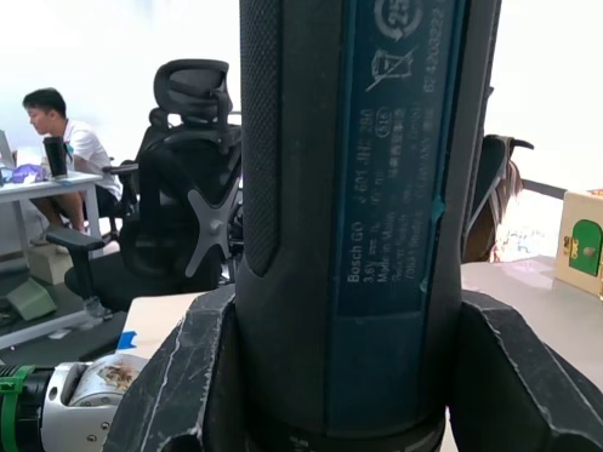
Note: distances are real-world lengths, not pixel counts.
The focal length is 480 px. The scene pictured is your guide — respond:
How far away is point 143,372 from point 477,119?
0.06 meters

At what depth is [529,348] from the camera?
0.07 m

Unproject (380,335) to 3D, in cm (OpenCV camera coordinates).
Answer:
(1.1, 1.6, 6.7)

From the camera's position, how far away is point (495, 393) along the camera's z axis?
6.6cm

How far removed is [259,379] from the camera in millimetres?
75

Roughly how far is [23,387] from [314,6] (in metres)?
0.33

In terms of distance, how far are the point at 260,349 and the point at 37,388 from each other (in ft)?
0.96

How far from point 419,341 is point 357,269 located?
0.02 m

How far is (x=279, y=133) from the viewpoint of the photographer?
0.202 feet

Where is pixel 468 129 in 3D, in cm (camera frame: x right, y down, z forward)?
(2.2, -1.3, 6.2)

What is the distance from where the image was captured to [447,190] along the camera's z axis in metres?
0.06

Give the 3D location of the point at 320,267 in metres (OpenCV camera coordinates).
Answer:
(0.003, 0.006, 0.064)

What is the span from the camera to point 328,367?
68 mm

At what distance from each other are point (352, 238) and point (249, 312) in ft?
0.07

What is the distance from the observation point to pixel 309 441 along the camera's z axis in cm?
7.3

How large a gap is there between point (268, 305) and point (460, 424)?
3.9 cm

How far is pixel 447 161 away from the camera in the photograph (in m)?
0.06

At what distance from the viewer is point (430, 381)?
74mm
